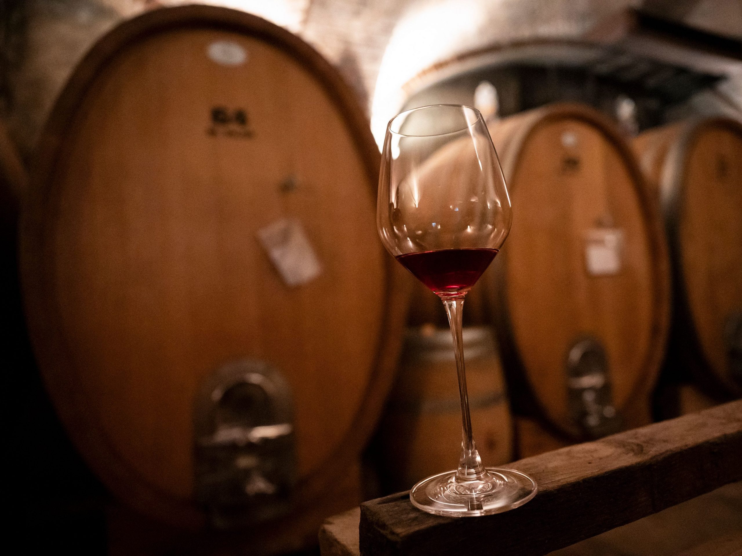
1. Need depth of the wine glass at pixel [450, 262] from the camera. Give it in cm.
37.0
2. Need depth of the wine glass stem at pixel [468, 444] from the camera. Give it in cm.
35.7
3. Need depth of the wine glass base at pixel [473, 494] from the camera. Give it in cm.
33.1
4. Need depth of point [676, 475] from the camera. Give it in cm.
35.7
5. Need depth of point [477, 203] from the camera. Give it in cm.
36.9
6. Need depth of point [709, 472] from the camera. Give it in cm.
36.8
